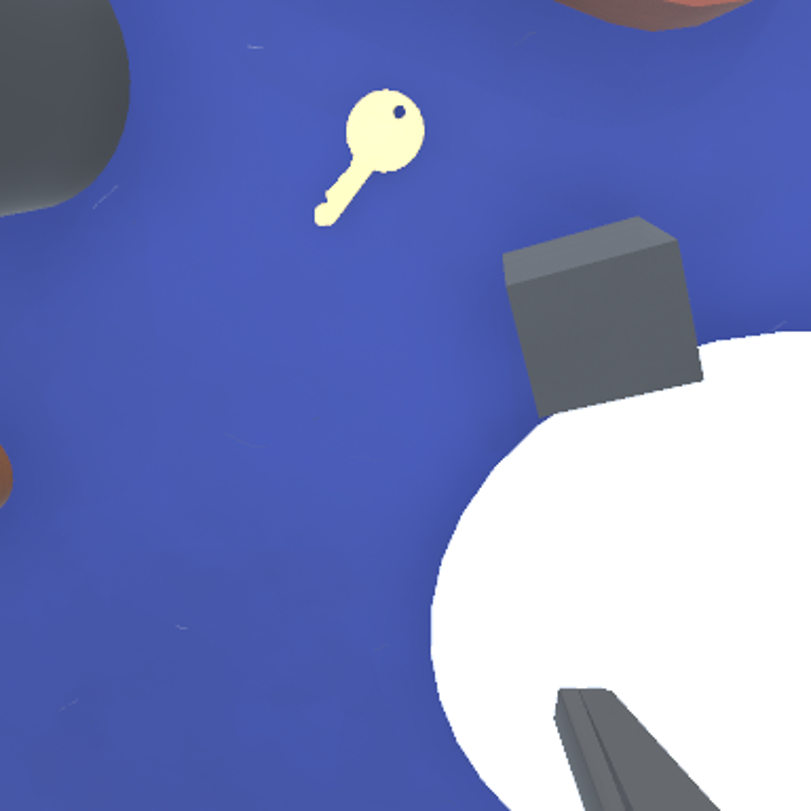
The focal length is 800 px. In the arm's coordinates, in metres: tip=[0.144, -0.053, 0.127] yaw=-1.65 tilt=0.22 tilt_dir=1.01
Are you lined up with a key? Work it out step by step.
Key: at (374, 146)
Going straight down, the gripper lands at: (401, 316)
Error right in the image ≈ -0.009 m
Error up in the image ≈ 0.053 m
Image right, in the arm's axes = (cos(yaw), sin(yaw)) = (cos(-1.65), sin(-1.65)) = (-0.079, -0.997)
Image up, in the arm's axes = (-sin(yaw), cos(yaw)) = (0.997, -0.079)
Move = error right × image right + error up × image up = -0.009 × (-0.079, -0.997) + 0.053 × (0.997, -0.079) = (0.054, 0.005) m
Target = tip + move = (0.144, -0.053) + (0.054, 0.005) = (0.198, -0.048) m
Length of the move = √(0.054² + 0.005²) = 0.054 m
Lined up (within 0.02 m)? 0.054 ≥ 0.02, so no
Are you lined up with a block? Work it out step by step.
Block: at (602, 315)
Going straight down, the gripper lands at: (401, 316)
Error right in the image ≈ 0.056 m
Error up in the image ≈ 0.014 m
Image right, in the arm's axes = (cos(yaw), sin(yaw)) = (cos(-1.65), sin(-1.65)) = (-0.079, -0.997)
Image up, in the arm's axes = (-sin(yaw), cos(yaw)) = (0.997, -0.079)
Move = error right × image right + error up × image up = 0.056 × (-0.079, -0.997) + 0.014 × (0.997, -0.079) = (0.010, -0.057) m
Target = tip + move = (0.144, -0.053) + (0.010, -0.057) = (0.154, -0.110) m
Length of the move = √(0.010² + (-0.057)²) = 0.058 m
Lined up (within 0.02 m)? 0.058 ≥ 0.02, so no
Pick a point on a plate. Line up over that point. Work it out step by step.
Plate: at (679, 581)
Going straight down, the gripper lands at: (401, 316)
Error right in the image ≈ 0.099 m
Error up in the image ≈ -0.087 m
Image right, in the arm's axes = (cos(yaw), sin(yaw)) = (cos(-1.65), sin(-1.65)) = (-0.079, -0.997)
Image up, in the arm's axes = (-sin(yaw), cos(yaw)) = (0.997, -0.079)
Move = error right × image right + error up × image up = 0.099 × (-0.079, -0.997) + (-0.087) × (0.997, -0.079) = (-0.095, -0.092) m
Target = tip + move = (0.144, -0.053) + (-0.095, -0.092) = (0.049, -0.145) m
Length of the move = √((-0.095)² + (-0.092)²) = 0.132 m
Lined up already (within 0.02 m)? 0.132 ≥ 0.02, so no
